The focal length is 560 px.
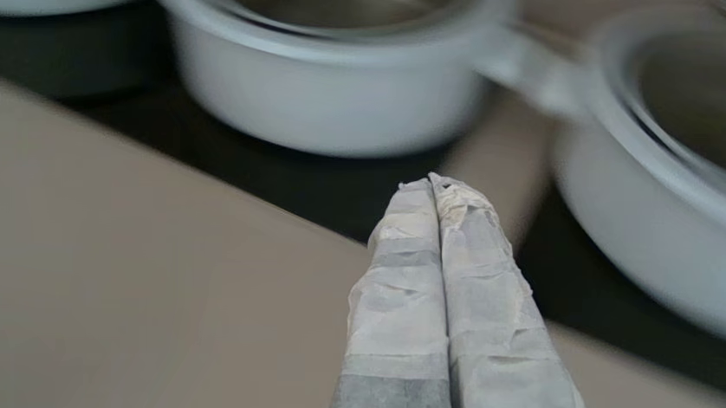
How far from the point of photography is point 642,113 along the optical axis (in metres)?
0.395

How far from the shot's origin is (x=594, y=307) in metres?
0.405

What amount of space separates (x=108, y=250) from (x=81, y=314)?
5.8cm

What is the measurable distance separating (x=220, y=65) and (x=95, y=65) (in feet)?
0.643

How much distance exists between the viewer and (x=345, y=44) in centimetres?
44.7

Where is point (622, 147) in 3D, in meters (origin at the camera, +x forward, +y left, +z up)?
(0.393, -0.189, 0.041)

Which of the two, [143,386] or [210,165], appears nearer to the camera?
[143,386]

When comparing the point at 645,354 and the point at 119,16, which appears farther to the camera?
the point at 119,16

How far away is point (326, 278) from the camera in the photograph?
0.422 metres

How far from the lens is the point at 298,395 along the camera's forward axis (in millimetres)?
357

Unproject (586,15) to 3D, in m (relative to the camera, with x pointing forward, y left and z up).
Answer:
(0.667, -0.274, 0.231)

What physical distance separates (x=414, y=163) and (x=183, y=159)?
0.210m

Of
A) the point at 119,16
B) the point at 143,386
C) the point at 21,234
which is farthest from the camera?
the point at 119,16

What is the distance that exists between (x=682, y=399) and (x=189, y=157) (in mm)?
439

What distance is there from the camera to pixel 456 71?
506 mm

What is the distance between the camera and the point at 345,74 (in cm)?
45.7

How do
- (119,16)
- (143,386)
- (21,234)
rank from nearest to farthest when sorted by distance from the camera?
(143,386) < (21,234) < (119,16)

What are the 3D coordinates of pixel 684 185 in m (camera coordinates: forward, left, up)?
(0.354, -0.214, 0.012)

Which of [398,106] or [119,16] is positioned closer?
[398,106]

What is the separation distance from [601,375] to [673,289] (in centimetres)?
9.1

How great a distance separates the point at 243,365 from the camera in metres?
0.372

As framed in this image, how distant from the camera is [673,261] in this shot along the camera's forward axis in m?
0.387
